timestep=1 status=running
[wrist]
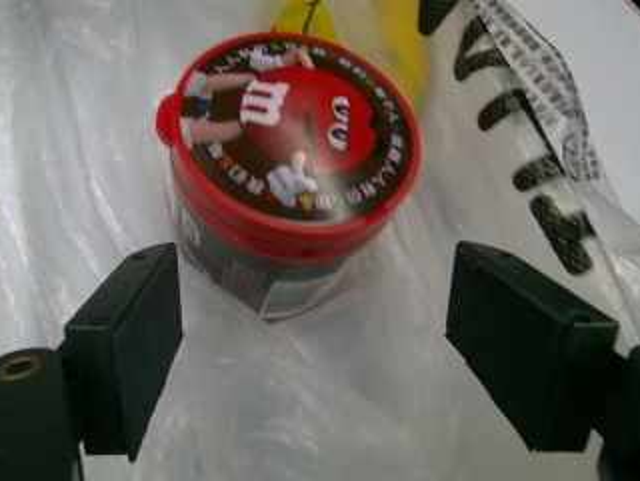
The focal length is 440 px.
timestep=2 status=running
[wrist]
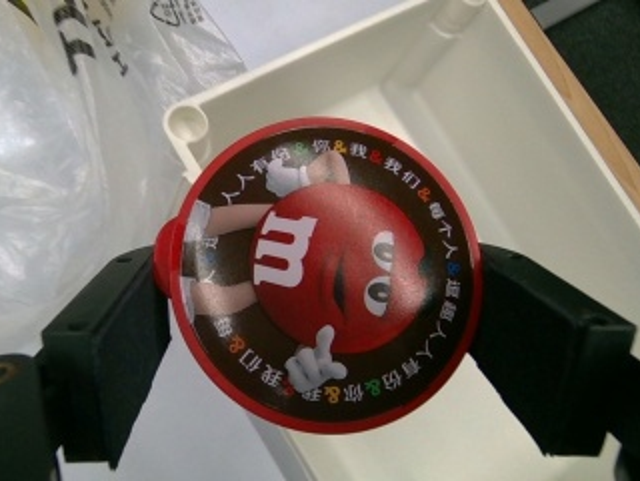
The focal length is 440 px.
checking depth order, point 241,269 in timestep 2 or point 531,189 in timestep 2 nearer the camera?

point 241,269 in timestep 2

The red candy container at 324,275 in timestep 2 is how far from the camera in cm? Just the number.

8.4

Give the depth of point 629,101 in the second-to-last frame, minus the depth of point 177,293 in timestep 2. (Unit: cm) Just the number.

19.9

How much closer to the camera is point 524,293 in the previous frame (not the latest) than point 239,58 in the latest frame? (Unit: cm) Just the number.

20.4

